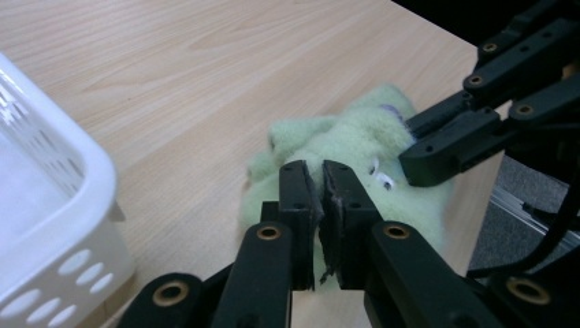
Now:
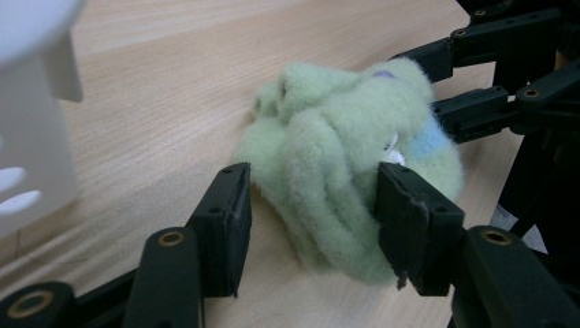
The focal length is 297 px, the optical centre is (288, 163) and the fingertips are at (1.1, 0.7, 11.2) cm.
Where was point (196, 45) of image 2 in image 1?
[197, 137]
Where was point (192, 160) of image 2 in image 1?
[208, 225]
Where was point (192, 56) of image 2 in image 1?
[195, 146]
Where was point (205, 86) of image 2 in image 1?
[209, 166]
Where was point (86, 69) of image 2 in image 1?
[125, 179]
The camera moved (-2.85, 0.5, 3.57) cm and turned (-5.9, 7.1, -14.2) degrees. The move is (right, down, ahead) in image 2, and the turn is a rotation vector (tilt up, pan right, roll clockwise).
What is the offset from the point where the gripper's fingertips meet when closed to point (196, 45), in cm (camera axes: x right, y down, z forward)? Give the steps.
In image 1: (197, 137)
Lens distortion: small
Without the rotation = (197, 137) rotated by (5.9, -7.1, 14.2) degrees = (167, 76)
Shift in y = 76 - 45 = 31 px
Pixels from centre = 76 - 163 = -87 px
Depth = (focal length * move down - pixels from centre * move ahead) / shift = (297 * 0.5 - (-87) * 3.57) / 31 = (148.5 - (-310.59)) / 31 = 459.09 / 31 = 14.8 cm
Right of the camera = (x - centre x) * depth / focal length = (196 - 288) * 14.8 / 297 = -4.6 cm
Down from the camera = (y - centre y) * depth / focal length = (45 - 163) * 14.8 / 297 = -5.9 cm
Offset = (right, down, depth) - fingertips = (-4.6, -5.9, 14.8) - (1.1, 0.7, 11.2) = (-5.7, -6.6, 3.6) cm
If I closed now, would that point be between the fingertips? no
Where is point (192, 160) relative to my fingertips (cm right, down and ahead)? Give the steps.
In image 1: (208, 225)
Lens distortion: small
Without the rotation = (208, 225) rotated by (5.9, -7.1, 14.2) degrees = (159, 169)
Shift in x = 159 - 192 = -33 px
Pixels from centre = 159 - 288 = -129 px
Depth = (focal length * move right - pixels from centre * move ahead) / shift = (297 * (-2.85) - (-129) * 3.57) / (-33) = (-846.45 - (-460.53)) / (-33) = -385.92 / (-33) = 11.7 cm
Right of the camera = (x - centre x) * depth / focal length = (192 - 288) * 11.7 / 297 = -3.8 cm
Down from the camera = (y - centre y) * depth / focal length = (160 - 163) * 11.7 / 297 = -0.1 cm
Offset = (right, down, depth) - fingertips = (-3.8, -0.1, 11.7) - (1.1, 0.7, 11.2) = (-4.9, -0.8, 0.5) cm
If I closed now, would that point be between the fingertips? maybe
